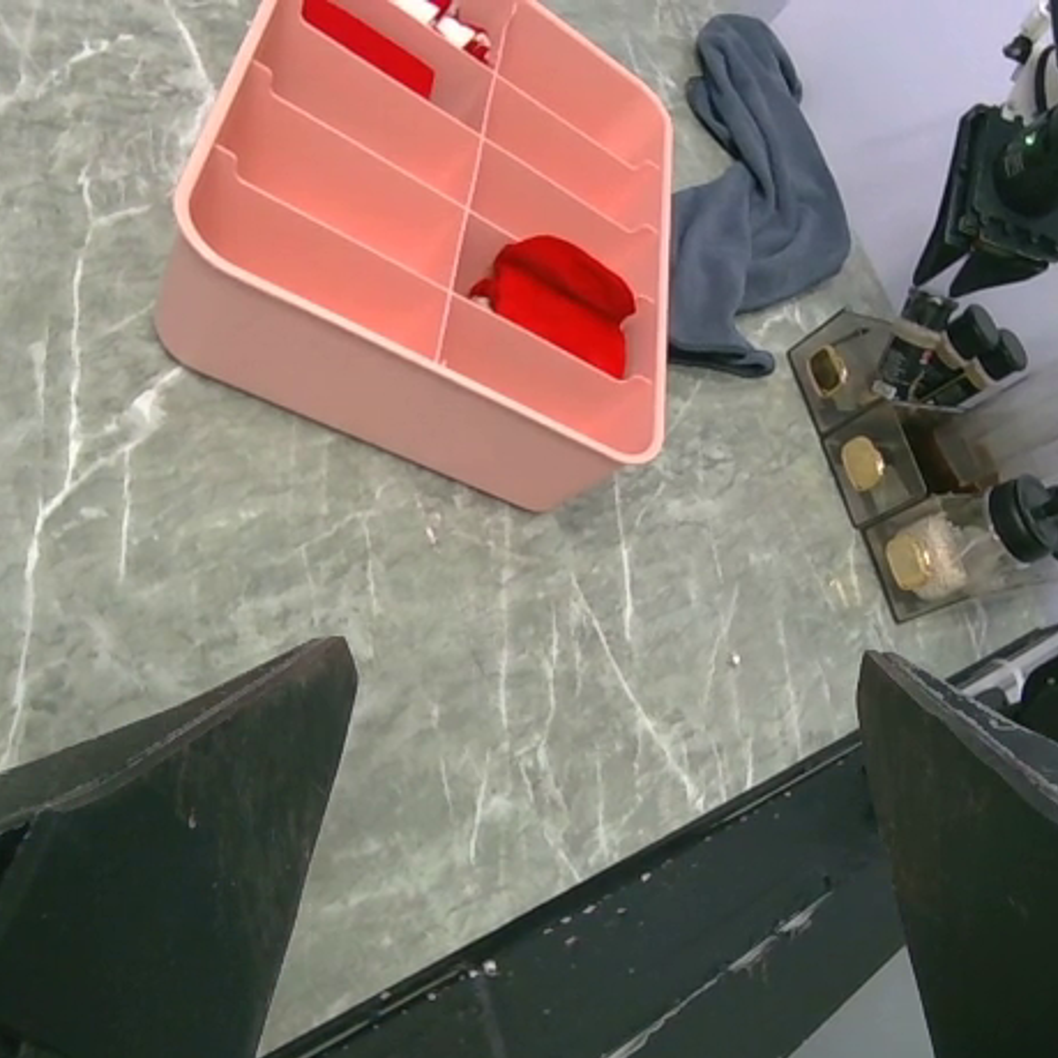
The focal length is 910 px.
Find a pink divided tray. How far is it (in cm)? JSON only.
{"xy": [349, 201], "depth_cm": 45.3}
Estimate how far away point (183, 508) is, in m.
0.378
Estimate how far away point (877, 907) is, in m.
0.543
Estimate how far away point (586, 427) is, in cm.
49.9
